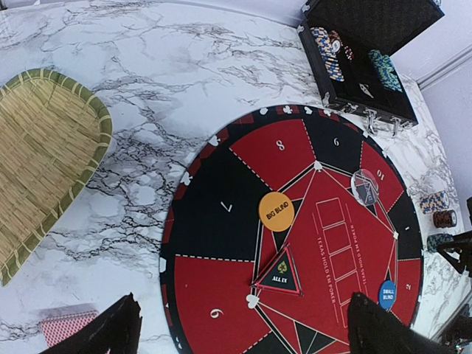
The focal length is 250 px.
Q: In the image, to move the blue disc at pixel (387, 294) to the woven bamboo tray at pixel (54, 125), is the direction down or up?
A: up
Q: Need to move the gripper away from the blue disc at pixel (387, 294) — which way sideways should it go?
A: left
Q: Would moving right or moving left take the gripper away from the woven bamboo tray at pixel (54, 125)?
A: right
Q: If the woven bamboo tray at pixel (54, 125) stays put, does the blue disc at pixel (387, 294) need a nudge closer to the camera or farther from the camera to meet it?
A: closer
